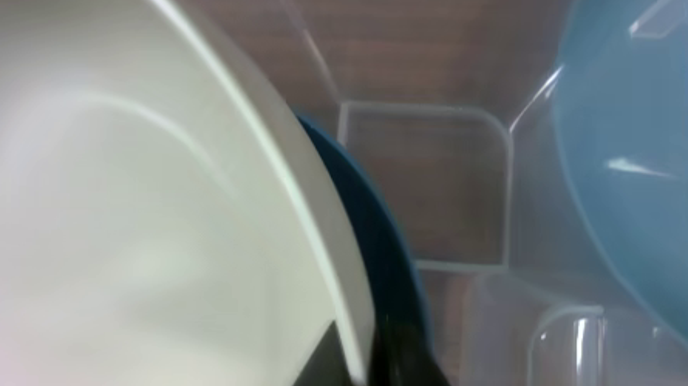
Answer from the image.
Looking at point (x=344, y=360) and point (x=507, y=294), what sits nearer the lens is point (x=344, y=360).
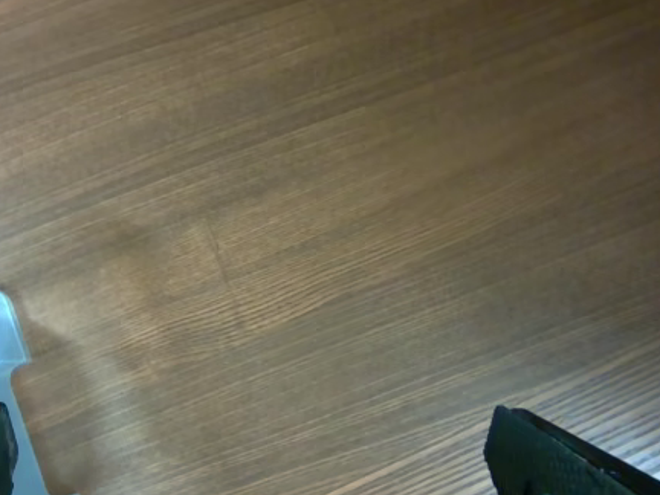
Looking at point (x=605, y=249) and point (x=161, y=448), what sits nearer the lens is point (x=161, y=448).
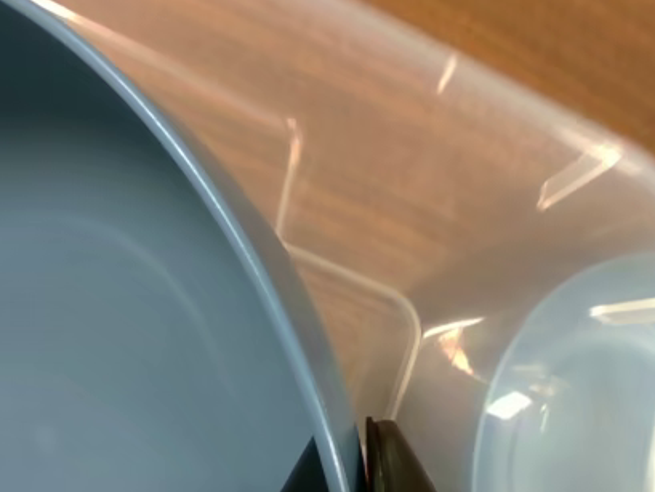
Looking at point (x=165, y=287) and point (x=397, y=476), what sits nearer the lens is point (x=397, y=476).
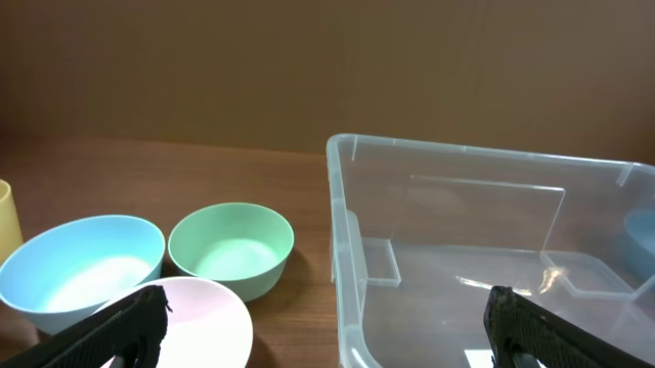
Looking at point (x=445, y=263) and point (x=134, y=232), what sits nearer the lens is point (x=134, y=232).
